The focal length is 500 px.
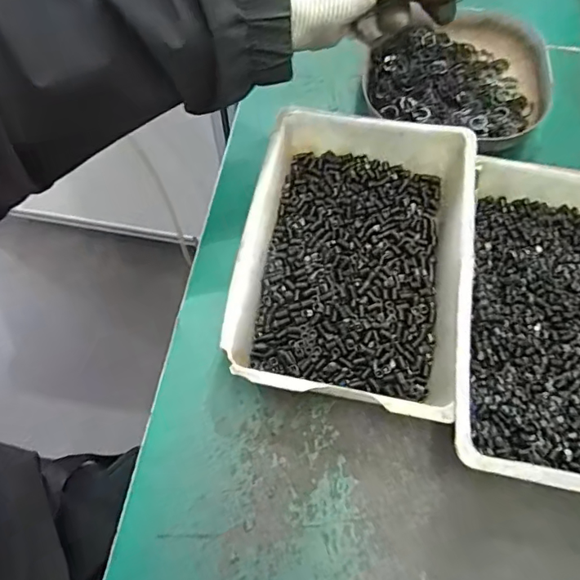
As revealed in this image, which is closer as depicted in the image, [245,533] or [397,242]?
[245,533]

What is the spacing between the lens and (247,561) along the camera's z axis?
288 mm

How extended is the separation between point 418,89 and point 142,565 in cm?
40.1

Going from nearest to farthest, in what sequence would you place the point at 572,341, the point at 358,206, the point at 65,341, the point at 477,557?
the point at 477,557
the point at 572,341
the point at 358,206
the point at 65,341

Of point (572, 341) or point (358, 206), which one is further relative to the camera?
point (358, 206)

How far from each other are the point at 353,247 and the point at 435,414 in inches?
5.07

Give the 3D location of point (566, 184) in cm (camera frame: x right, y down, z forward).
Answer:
(18.9, -7.2, 34.2)

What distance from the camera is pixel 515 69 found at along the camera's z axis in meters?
0.43

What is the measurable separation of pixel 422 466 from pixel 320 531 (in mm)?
74

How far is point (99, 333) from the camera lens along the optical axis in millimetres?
1132

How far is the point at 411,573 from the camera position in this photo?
0.28 m

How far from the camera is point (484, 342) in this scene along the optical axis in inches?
12.32

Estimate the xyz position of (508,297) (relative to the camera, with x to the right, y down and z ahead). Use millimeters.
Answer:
(142, 5, 325)

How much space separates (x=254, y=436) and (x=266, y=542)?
0.198 ft

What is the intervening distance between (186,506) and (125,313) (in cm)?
90.6

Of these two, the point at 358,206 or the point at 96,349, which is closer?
the point at 358,206

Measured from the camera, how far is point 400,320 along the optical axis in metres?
0.33

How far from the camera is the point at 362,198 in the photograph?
1.204 feet

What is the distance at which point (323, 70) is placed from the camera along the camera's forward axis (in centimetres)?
44.0

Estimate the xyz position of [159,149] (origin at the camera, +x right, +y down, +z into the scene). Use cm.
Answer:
(-25.4, -27.4, 97.5)

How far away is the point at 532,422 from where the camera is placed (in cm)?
30.1

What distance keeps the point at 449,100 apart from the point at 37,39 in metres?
0.31

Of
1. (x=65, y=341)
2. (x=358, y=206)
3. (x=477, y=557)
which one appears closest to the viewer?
(x=477, y=557)
